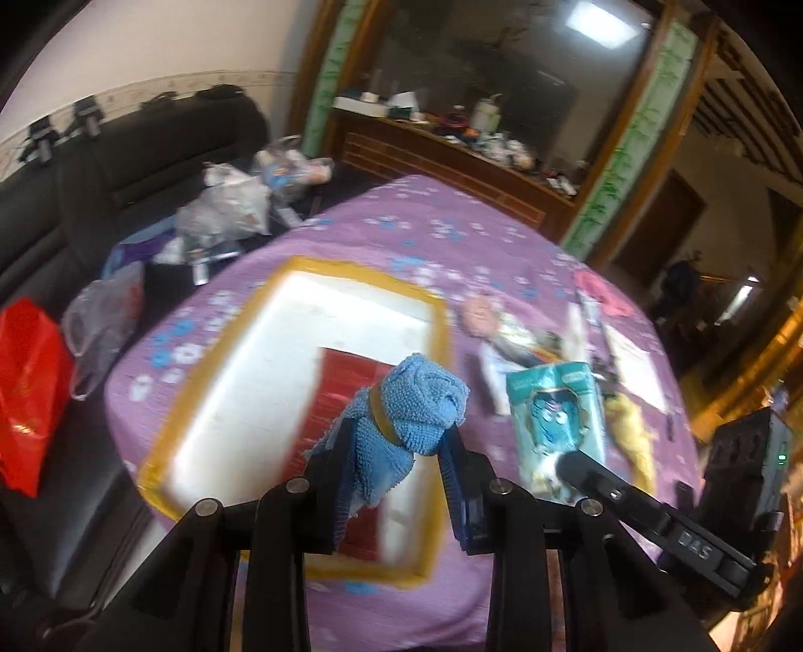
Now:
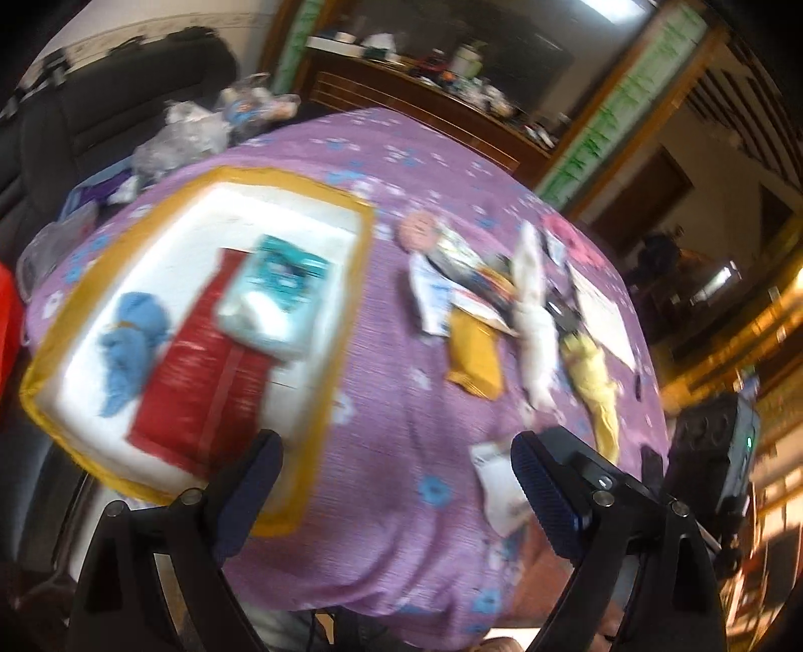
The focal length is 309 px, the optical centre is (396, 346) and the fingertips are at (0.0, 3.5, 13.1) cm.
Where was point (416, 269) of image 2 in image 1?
[487, 358]
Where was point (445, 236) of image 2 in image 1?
[503, 321]
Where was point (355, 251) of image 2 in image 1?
[431, 340]
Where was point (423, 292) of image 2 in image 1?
[495, 379]
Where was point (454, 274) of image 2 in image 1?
[514, 355]
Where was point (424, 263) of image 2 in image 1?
[492, 351]
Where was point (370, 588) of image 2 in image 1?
[465, 620]
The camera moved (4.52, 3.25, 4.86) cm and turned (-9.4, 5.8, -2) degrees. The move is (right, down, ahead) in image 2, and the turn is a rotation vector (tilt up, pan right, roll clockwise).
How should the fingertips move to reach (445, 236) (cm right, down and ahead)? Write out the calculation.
Match in image 1: (503, 321)
Lens distortion: too large to triangulate
Depth ≈ 32.4 cm
Right of the camera ≈ 5.4 cm
Down from the camera ≈ -12.1 cm
From the fingertips = (right, down, depth) - fingertips = (5.4, -12.1, 32.4) - (0.0, 3.5, 13.1) = (5.4, -15.6, 19.3) cm
If I closed now, would that point be between the fingertips? no
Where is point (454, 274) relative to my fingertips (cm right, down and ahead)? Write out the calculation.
Match in image 1: (514, 355)
Lens distortion: too large to triangulate
Depth ≈ 33.0 cm
Right of the camera ≈ 6.5 cm
Down from the camera ≈ -8.0 cm
From the fingertips = (right, down, depth) - fingertips = (6.5, -8.0, 33.0) - (0.0, 3.5, 13.1) = (6.5, -11.5, 19.9) cm
If I closed now, would that point be between the fingertips? no
